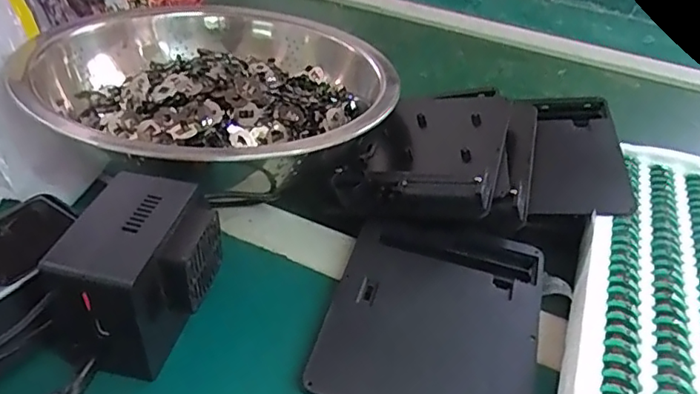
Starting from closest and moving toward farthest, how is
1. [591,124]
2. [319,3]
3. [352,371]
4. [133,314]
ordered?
[133,314] < [352,371] < [591,124] < [319,3]

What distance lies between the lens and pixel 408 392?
27.8cm

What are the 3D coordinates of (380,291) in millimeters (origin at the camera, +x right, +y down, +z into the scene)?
(17, 53, 318)

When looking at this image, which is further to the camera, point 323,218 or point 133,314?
point 323,218

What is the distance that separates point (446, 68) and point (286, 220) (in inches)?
12.53

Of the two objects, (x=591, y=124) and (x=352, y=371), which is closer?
(x=352, y=371)

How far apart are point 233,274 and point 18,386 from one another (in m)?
0.121

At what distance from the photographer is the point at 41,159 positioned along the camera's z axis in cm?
37.6

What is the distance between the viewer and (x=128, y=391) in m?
0.277

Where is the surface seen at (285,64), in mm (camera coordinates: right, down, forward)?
(-59, -122, 516)

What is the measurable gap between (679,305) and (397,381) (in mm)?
164

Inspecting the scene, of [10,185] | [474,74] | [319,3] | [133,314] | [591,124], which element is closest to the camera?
[133,314]

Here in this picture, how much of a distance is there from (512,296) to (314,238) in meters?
0.131

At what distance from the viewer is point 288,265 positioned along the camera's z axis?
1.143 ft

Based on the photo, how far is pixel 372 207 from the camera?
0.352 m

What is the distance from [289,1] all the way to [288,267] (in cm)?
55.0

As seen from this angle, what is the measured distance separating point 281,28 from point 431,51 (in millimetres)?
213

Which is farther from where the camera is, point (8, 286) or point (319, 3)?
point (319, 3)

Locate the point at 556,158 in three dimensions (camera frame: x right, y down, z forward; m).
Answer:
(0.146, -0.027, 0.398)

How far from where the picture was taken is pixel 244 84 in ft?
1.235

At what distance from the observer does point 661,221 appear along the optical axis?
37.3cm

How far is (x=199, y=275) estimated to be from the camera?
0.275m

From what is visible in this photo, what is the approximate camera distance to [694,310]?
0.308 m
